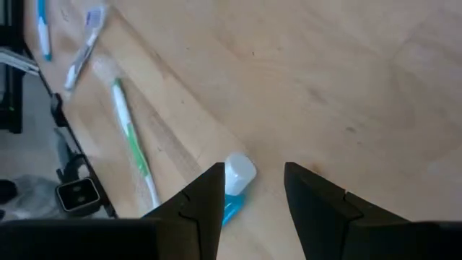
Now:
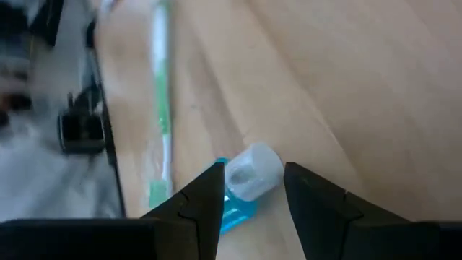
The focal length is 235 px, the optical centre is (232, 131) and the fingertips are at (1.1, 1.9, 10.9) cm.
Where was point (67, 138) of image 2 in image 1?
[68, 206]
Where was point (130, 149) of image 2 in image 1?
[122, 196]
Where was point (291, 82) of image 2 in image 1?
[212, 119]
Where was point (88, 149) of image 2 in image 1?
[87, 209]
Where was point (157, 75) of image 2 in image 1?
[128, 135]
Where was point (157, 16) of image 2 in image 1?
[114, 91]
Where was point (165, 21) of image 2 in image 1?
[122, 94]
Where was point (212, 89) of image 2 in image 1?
[169, 135]
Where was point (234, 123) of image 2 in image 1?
[189, 153]
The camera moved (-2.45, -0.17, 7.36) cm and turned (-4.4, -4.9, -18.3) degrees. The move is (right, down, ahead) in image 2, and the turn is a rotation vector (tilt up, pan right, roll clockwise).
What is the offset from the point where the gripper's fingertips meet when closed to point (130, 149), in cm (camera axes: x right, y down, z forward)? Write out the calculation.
Match in image 1: (122, 196)
Lens distortion: small
With the camera's turn undone = (122, 196) rotated by (4.4, 4.9, 18.3) degrees = (135, 143)
Parallax in y = 143 - 149 = -6 px, too small to triangulate
Estimated depth ~ 26.2 cm
Right of the camera = (x - centre x) * depth / focal length = (130 - 232) * 26.2 / 235 = -11.4 cm
Down from the camera = (y - centre y) * depth / focal length = (149 - 131) * 26.2 / 235 = 2.0 cm
From the fingertips = (right, down, depth) - fingertips = (-11.4, 2.0, 26.2) - (1.1, 1.9, 10.9) = (-12.5, 0.1, 15.3) cm
Is that point where the fingertips would close? no
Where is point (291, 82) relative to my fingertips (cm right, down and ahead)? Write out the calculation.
Match in image 1: (212, 119)
Lens distortion: small
With the camera's turn undone = (212, 119) rotated by (4.4, 4.9, 18.3) degrees = (239, 99)
Parallax in x = 239 - 291 = -52 px
Pixels from centre = 239 - 232 = 7 px
Depth = (focal length * move right - pixels from centre * move ahead) / parallax = (235 * (-2.45) - 7 * 7.36) / (-52) = (-575.75 - 51.52) / (-52) = -627.27 / (-52) = 12.1 cm
Right of the camera = (x - centre x) * depth / focal length = (291 - 232) * 12.1 / 235 = 3.0 cm
Down from the camera = (y - centre y) * depth / focal length = (82 - 131) * 12.1 / 235 = -2.5 cm
From the fingertips = (right, down, depth) - fingertips = (3.0, -2.5, 12.1) - (1.1, 1.9, 10.9) = (1.9, -4.4, 1.2) cm
Is that point where the fingertips would close? no
